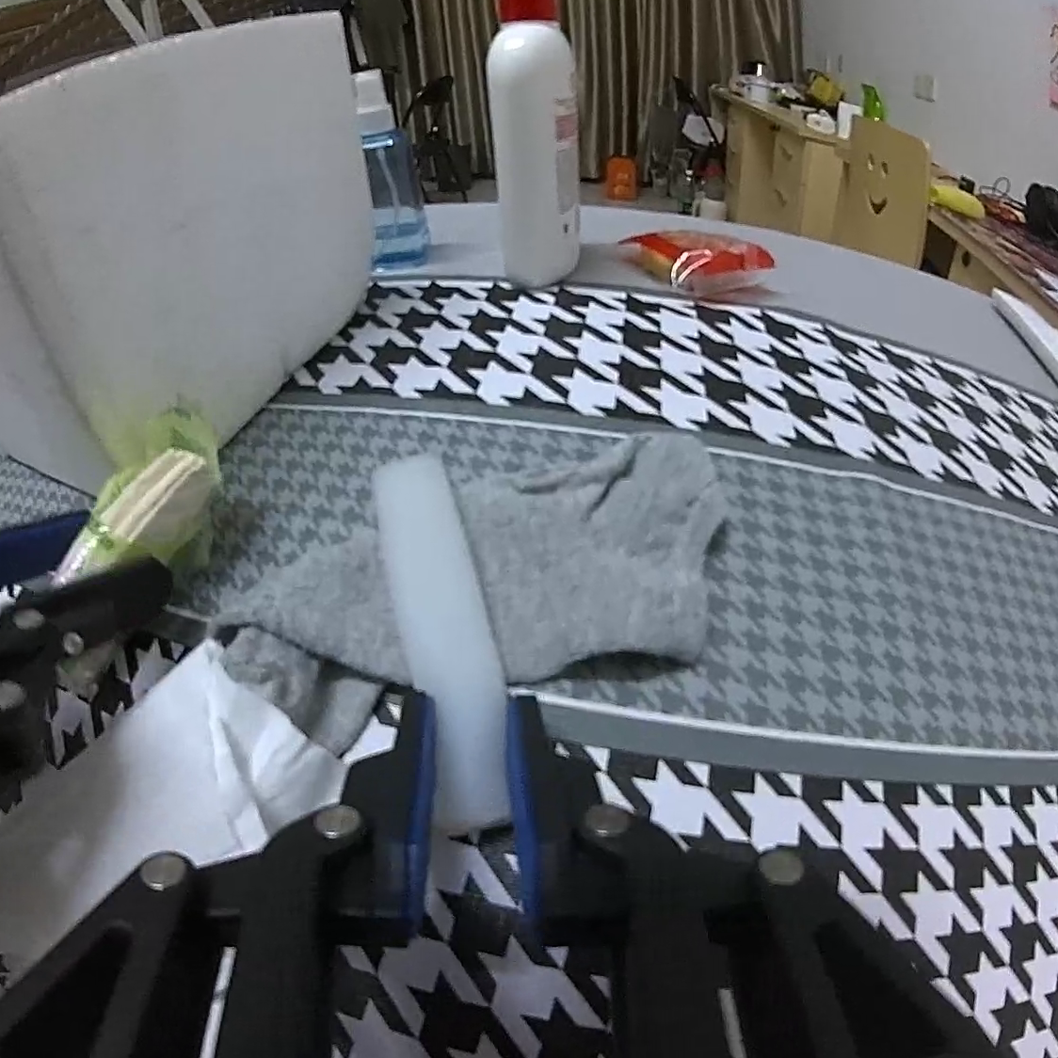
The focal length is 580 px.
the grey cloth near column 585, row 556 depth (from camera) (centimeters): 15.1
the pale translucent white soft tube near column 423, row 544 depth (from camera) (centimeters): 15.1
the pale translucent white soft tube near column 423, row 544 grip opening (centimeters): 2.2
